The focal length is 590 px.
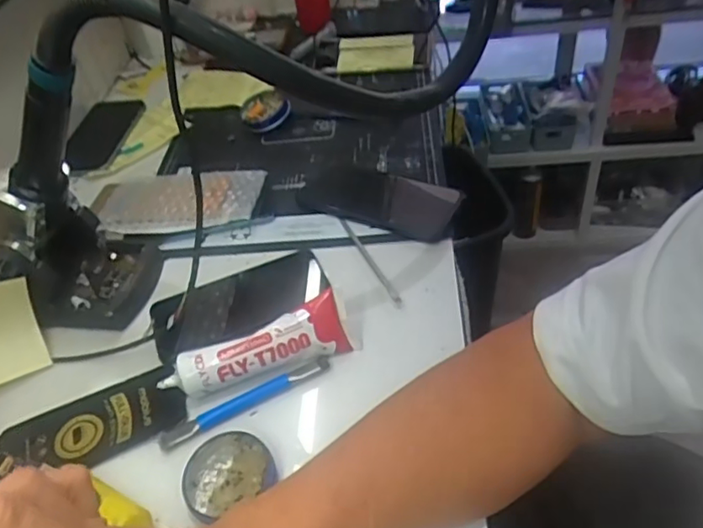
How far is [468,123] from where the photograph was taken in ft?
4.676

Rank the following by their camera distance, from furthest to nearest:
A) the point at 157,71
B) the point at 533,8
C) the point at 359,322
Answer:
the point at 533,8 > the point at 157,71 > the point at 359,322

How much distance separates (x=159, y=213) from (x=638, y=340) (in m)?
0.475

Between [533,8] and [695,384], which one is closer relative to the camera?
[695,384]

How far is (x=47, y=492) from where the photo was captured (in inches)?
9.71

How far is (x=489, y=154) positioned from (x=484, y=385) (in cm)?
116.1

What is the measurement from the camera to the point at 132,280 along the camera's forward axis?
54.5 centimetres

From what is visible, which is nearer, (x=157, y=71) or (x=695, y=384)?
(x=695, y=384)

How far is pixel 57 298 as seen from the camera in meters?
0.532

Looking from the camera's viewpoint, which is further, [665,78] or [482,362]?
[665,78]

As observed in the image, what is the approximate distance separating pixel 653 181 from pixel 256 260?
1.389m

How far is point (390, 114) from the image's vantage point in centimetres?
39.5

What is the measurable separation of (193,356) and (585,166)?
1.361 metres

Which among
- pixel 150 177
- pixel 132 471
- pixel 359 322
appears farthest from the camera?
pixel 150 177

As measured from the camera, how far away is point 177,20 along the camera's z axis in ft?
1.128

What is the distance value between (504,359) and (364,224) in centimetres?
24.9

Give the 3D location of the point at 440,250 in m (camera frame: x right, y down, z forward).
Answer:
(0.084, -0.012, 0.554)

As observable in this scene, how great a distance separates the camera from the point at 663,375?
0.319 metres

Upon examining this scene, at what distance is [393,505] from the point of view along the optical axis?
0.309m

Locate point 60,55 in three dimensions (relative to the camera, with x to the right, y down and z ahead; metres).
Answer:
(-0.195, -0.140, 0.391)

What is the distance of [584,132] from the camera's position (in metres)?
1.508

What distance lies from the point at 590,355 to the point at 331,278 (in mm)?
260

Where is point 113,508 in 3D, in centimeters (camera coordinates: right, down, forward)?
(-15.2, 15.6, 37.4)
